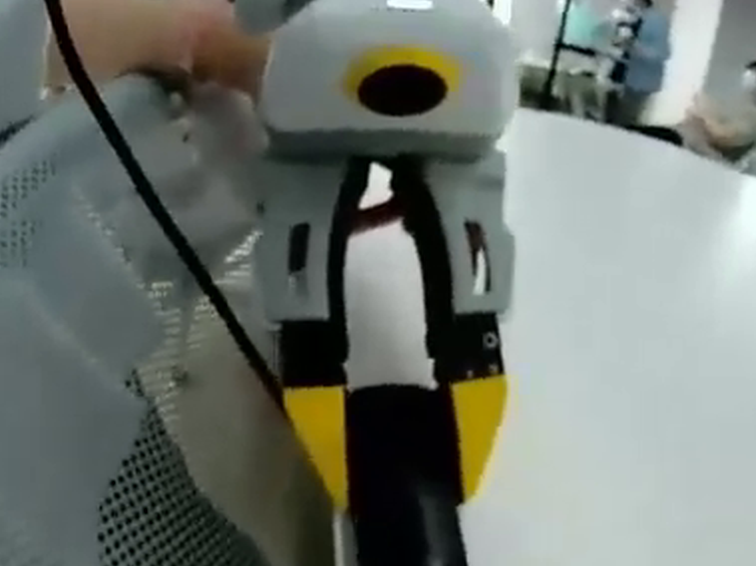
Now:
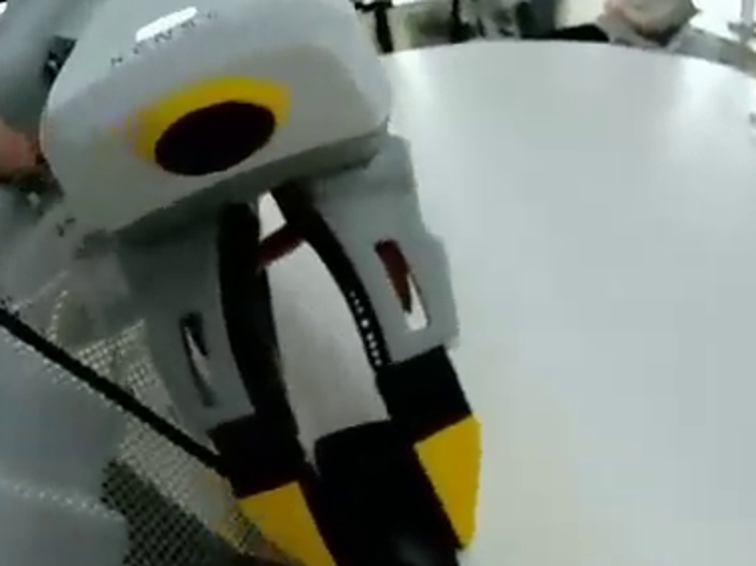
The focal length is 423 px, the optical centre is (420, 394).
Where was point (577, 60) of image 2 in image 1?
[649, 154]
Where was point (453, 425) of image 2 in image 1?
[488, 378]
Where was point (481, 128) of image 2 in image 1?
[552, 188]
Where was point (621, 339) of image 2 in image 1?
[634, 384]
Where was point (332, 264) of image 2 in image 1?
[420, 232]
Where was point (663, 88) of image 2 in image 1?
[720, 197]
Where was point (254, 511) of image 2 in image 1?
[296, 404]
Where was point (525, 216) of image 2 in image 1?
[574, 268]
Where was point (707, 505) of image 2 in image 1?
[683, 536]
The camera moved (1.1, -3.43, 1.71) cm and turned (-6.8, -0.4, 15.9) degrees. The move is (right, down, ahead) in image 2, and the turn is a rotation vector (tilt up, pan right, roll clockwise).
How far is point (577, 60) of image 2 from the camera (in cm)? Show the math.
In image 1: (649, 154)
Lens distortion: too large to triangulate
Estimated depth ≈ 45.6 cm
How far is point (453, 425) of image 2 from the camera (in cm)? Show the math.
In image 1: (488, 378)
Lens distortion: small
Corrected for the turn = (488, 378) rotated by (6.8, 0.4, -15.9) degrees = (478, 309)
Shift in y = 309 − 425 = -116 px
Pixels from centre = 309 − 394 = -85 px
Depth = (focal length × move down − pixels from centre × move ahead) / shift = (423 × (-3.43) − (-85) × 1.71) / (-116) = (-1450.89 − (-145.35)) / (-116) = -1305.54 / (-116) = 11.3 cm
